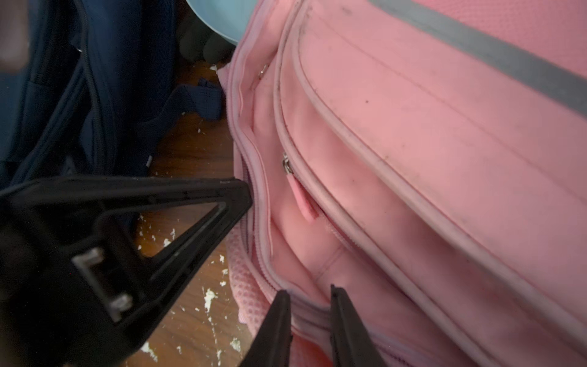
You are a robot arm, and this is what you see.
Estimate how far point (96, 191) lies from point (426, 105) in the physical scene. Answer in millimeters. Straight line: 135 mm.
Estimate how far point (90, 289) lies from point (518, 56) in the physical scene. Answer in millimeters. Straight line: 183 mm.
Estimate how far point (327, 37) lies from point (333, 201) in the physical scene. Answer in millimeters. Straight line: 89 mm.
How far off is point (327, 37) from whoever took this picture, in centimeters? The camera is 12.0 cm from point (327, 37).
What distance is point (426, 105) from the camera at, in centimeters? Close to 8.9 cm.
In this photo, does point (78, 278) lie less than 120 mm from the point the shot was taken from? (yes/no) Yes
